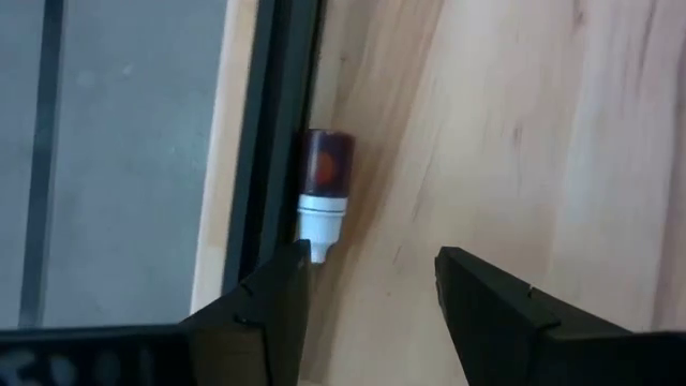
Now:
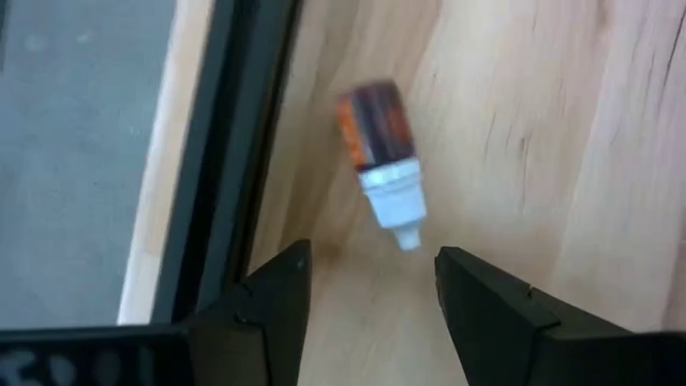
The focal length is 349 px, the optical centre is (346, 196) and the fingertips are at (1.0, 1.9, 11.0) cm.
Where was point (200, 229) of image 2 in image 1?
[255, 223]
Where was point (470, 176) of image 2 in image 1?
[472, 166]
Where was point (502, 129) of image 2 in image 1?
[496, 122]
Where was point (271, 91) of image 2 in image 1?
[301, 110]
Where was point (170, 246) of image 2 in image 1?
[232, 238]
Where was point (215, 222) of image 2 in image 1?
[265, 218]
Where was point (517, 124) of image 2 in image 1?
[510, 117]
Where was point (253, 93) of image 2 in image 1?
[288, 113]
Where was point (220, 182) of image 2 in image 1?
[267, 186]
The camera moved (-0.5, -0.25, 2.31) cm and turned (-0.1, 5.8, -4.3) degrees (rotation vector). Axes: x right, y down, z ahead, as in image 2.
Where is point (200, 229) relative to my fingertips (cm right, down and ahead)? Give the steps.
Match in image 1: (255, 223)
Lens distortion: small
Without the rotation = (255, 223) rotated by (0.1, -5.8, 4.3) degrees = (214, 215)
Shift in x = 214 - 200 = 14 px
Pixels from centre = 214 - 346 = -132 px
Depth = (focal length · move right - pixels from centre · move ahead) / shift = (349 · (-0.5) - (-132) · 2.31) / 14 = (-174.5 - (-304.92)) / 14 = 130.42 / 14 = 9.3 cm
Right of the camera = (x - centre x) · depth / focal length = (200 - 346) · 9.3 / 349 = -3.9 cm
Down from the camera = (y - centre y) · depth / focal length = (229 - 196) · 9.3 / 349 = 0.9 cm
Offset = (right, down, depth) - fingertips = (-3.9, 0.9, 9.3) - (1.0, 1.9, 11.0) = (-4.9, -1.0, -1.7) cm
Between the fingers? maybe
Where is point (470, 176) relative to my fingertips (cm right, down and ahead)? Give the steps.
Match in image 1: (472, 166)
Lens distortion: small
Without the rotation = (472, 166) rotated by (0.1, -5.8, 4.3) degrees = (435, 174)
Shift in x = 435 - 470 = -35 px
Pixels from centre = 435 - 346 = 89 px
Depth = (focal length · move right - pixels from centre · move ahead) / shift = (349 · (-0.5) - 89 · 2.31) / (-35) = (-174.5 - 205.59) / (-35) = -380.09 / (-35) = 10.9 cm
Right of the camera = (x - centre x) · depth / focal length = (470 - 346) · 10.9 / 349 = 3.9 cm
Down from the camera = (y - centre y) · depth / focal length = (176 - 196) · 10.9 / 349 = -0.6 cm
Offset = (right, down, depth) - fingertips = (3.9, -0.6, 10.9) - (1.0, 1.9, 11.0) = (2.9, -2.5, -0.1) cm
Between the fingers? no
